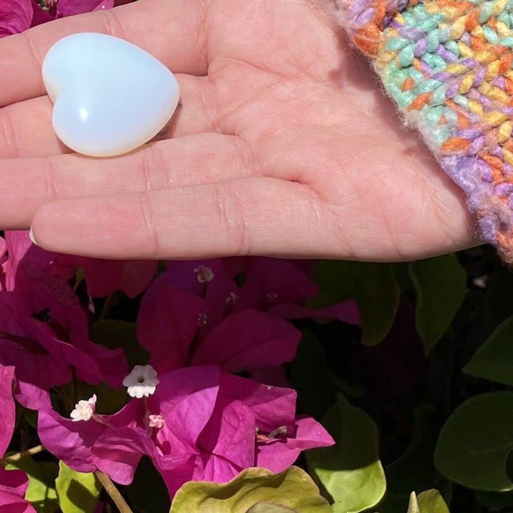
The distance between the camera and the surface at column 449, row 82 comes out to 0.322 m.
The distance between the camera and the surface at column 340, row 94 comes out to 0.353 m.
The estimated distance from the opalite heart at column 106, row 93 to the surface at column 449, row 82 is 0.082 m.
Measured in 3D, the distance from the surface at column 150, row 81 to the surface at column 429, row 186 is 0.073 m.
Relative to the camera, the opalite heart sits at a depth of 0.334 m.
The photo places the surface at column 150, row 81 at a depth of 0.343 m.
